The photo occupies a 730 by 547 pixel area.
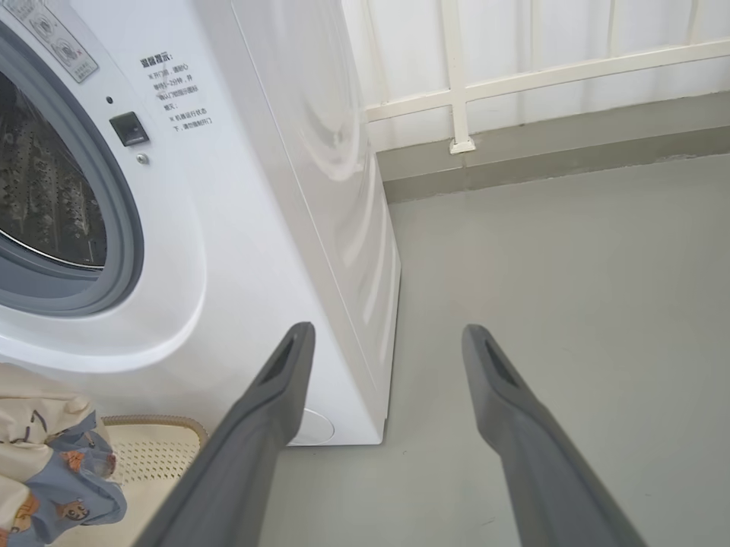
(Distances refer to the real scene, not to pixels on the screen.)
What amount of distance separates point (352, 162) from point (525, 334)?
36.8 cm

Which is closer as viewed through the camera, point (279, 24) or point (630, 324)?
point (279, 24)

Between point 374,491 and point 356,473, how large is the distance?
0.034 meters

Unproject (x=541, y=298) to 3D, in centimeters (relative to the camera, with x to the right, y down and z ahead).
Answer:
(29.8, 4.2, 62.4)

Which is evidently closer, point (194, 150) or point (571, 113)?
point (194, 150)

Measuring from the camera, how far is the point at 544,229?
76.7 cm

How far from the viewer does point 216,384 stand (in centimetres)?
42.9

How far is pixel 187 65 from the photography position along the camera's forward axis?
0.224m

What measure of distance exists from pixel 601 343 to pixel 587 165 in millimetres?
549

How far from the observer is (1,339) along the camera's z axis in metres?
0.449

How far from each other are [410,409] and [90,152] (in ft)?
1.525

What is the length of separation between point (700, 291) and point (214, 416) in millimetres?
722

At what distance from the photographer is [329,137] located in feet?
1.312

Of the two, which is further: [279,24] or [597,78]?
[597,78]

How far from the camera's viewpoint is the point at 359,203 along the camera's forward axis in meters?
0.489

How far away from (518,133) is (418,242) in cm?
47.9

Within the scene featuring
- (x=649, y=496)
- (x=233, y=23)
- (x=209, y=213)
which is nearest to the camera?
(x=233, y=23)

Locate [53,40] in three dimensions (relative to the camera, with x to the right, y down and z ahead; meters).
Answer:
(-0.202, -0.151, 0.236)

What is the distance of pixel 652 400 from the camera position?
44.0 centimetres

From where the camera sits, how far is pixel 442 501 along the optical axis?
423 millimetres

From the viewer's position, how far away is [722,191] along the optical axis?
2.314 ft

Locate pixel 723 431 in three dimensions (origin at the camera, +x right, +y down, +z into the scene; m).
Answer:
(0.401, 0.178, 0.389)

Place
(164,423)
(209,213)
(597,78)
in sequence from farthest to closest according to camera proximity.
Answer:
(597,78), (164,423), (209,213)
